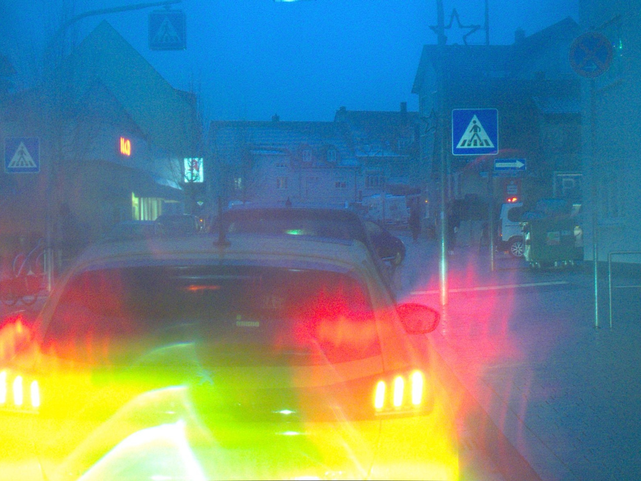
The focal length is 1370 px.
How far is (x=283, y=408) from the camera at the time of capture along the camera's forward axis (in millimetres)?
4270

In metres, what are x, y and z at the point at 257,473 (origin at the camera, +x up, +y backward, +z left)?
(-0.72, -4.24, 0.20)

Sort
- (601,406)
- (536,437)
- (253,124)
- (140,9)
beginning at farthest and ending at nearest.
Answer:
(253,124) > (140,9) > (601,406) > (536,437)

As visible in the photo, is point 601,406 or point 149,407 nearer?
point 149,407

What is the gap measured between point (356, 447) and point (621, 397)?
281 inches

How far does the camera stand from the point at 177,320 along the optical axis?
466 centimetres

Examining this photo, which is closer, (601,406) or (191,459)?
(191,459)

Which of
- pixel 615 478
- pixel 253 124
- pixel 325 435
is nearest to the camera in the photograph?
pixel 325 435

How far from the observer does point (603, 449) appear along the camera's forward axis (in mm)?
8783

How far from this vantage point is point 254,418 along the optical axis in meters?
4.30

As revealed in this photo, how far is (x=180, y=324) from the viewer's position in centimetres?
463

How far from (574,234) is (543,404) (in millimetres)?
22866

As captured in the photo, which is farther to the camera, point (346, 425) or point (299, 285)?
point (299, 285)

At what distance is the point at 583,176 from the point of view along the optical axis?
113 feet

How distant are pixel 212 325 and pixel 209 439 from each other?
0.51 metres

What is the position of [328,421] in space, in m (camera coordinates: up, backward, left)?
(-0.56, -4.30, -0.03)

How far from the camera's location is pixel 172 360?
14.5 ft

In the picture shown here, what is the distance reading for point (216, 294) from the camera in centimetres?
470

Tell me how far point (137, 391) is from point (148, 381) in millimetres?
47

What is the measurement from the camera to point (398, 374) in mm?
4491

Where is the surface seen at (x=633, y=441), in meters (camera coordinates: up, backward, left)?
(-1.31, -9.05, -2.06)

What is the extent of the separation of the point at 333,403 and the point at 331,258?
105 cm

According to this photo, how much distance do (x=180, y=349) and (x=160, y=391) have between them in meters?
0.19
